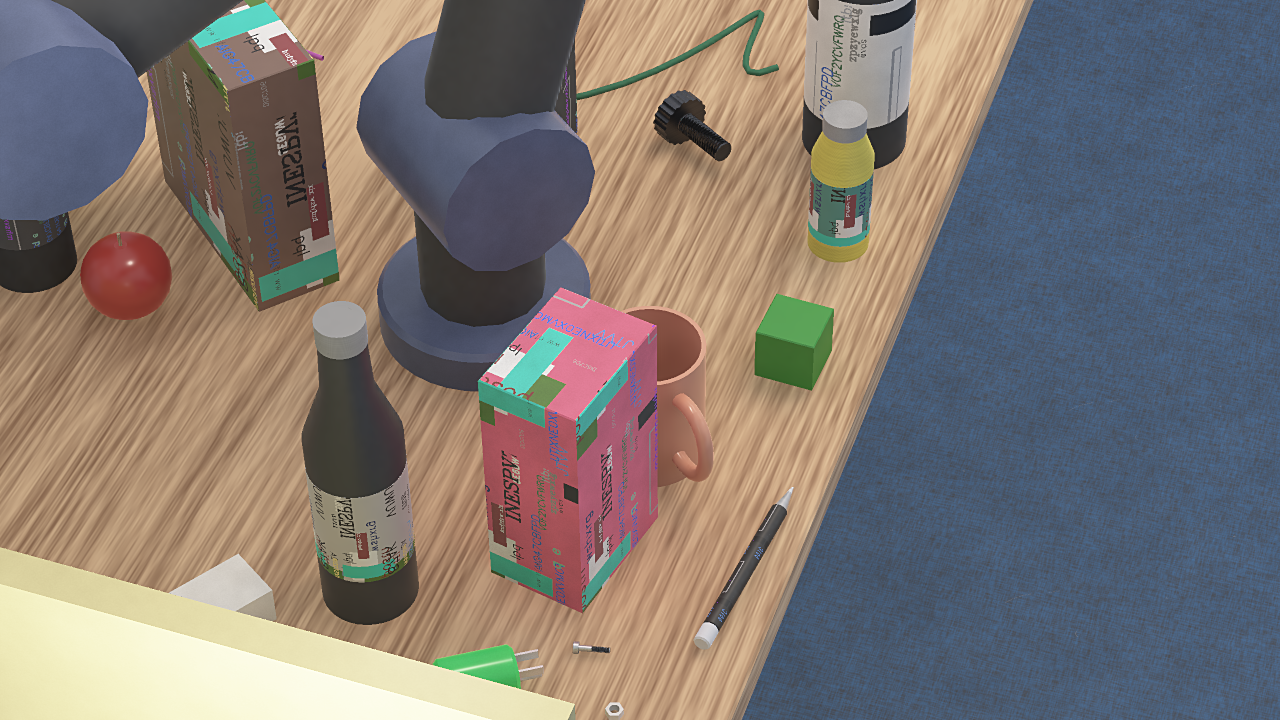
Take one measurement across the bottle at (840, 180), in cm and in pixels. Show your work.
Real span ≈ 4.2 cm
Edges: (810, 179), (872, 183)
Apparent span = √((872 - 810)² + (183 - 179)²) = 62 px
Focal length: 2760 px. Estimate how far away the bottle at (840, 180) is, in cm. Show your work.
Distance from the camera = focal length · real span / apparent span = 2760 · 4.2 / 62 = 187.0 cm
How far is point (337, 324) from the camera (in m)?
1.551
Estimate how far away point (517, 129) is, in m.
1.709
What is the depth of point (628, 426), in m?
1.655
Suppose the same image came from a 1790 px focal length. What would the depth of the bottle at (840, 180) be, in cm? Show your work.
Distance from the camera = focal length · real span / apparent span = 1790 · 4.2 / 62 = 121.3 cm
